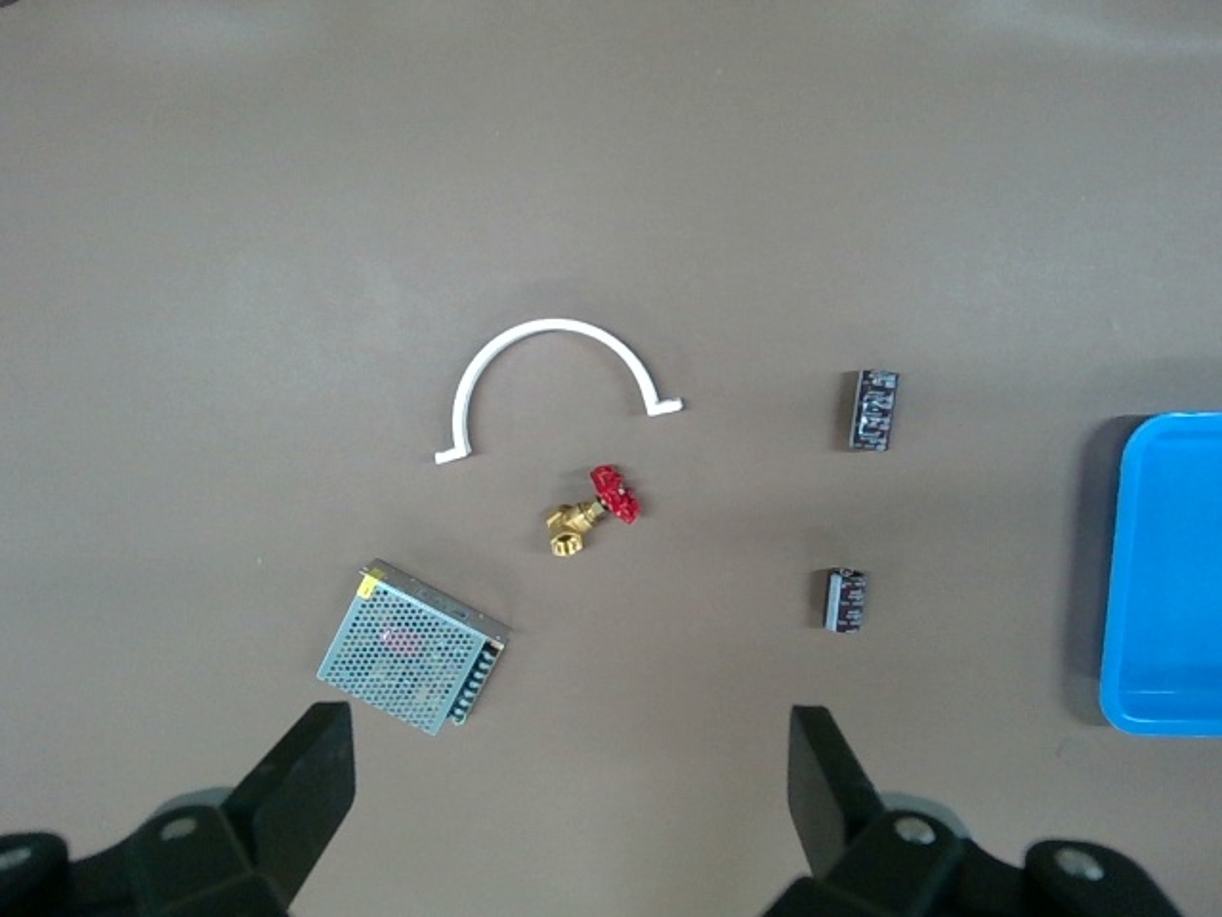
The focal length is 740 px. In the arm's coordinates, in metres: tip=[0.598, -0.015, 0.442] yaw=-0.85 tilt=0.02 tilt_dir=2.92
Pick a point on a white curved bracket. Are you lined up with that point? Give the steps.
White curved bracket: at (506, 339)
Where the gripper would land: (614, 494)
Error right in the image ≈ -0.082 m
Error up in the image ≈ 0.120 m
Image right, in the arm's axes = (cos(yaw), sin(yaw)) = (cos(-0.85), sin(-0.85)) = (0.660, -0.751)
Image up, in the arm's axes = (-sin(yaw), cos(yaw)) = (0.751, 0.660)
Move = error right × image right + error up × image up = -0.082 × (0.660, -0.751) + 0.120 × (0.751, 0.660) = (0.036, 0.141) m
New position = tip + move = (0.598, -0.015) + (0.036, 0.141) = (0.634, 0.126) m
Distance to move = √(0.036² + 0.141²) = 0.146 m
Lined up (within 0.02 m)? 0.146 ≥ 0.02, so no
